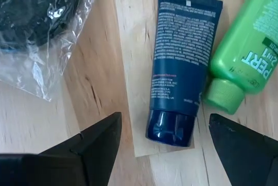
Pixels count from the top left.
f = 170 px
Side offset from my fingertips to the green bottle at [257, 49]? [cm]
5.1 centimeters right, approximately.
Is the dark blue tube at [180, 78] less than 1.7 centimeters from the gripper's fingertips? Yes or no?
No
